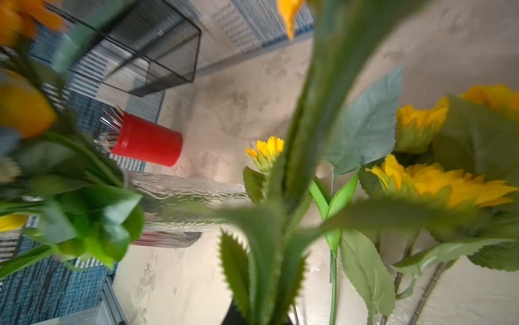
### Would a 2.9 inches slot accommodate the red pencil pot located at x=148, y=142 widthwise? Reply YES or NO.
NO

### Tell me how far into the scene the red pencil pot located at x=148, y=142 sits, measured from the camera. Report lengths in inches. Digits only.
18.9

